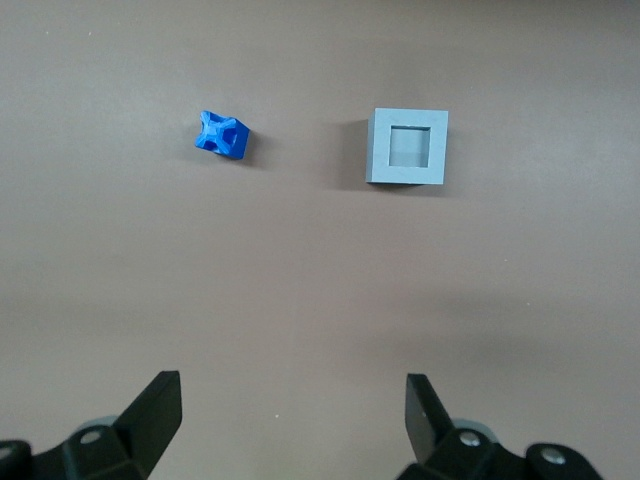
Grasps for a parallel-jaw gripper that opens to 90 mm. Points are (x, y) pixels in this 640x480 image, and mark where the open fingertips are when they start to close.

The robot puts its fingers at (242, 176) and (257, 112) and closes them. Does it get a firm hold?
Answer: No

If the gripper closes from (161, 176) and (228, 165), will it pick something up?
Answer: No

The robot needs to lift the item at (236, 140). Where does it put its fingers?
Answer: [[212, 166], [231, 103]]

